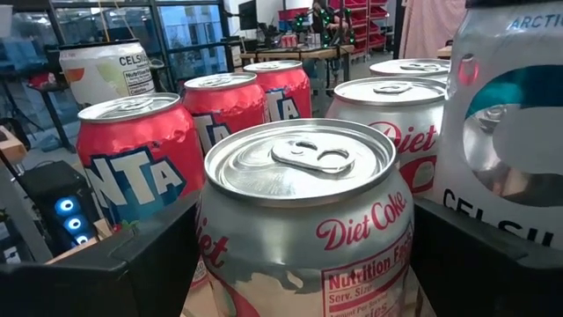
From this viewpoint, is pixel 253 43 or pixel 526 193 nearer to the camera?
pixel 526 193

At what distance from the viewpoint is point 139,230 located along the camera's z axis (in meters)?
0.072

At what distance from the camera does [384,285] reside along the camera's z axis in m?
0.075

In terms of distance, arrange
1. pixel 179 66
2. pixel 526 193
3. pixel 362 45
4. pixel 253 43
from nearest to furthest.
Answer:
1. pixel 526 193
2. pixel 253 43
3. pixel 179 66
4. pixel 362 45

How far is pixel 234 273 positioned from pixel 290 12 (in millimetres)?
4021

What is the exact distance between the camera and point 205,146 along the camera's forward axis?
198 millimetres

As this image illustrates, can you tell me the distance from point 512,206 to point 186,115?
0.151m

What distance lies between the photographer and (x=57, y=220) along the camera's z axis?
143.4 cm

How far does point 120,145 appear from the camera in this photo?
13.9 centimetres

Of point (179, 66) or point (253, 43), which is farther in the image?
point (179, 66)

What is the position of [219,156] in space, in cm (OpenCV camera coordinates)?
(-1.9, 0.0, 8.9)

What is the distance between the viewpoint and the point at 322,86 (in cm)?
316.8

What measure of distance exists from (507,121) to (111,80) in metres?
0.217

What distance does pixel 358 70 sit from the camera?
200.28 inches

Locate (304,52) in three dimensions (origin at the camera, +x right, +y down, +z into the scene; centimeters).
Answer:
(25.5, -104.2, 289.0)

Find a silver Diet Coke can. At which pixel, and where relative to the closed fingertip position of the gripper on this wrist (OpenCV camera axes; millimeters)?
(303, 219), offset (-5, -3, -42)

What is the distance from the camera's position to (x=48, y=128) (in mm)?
3640
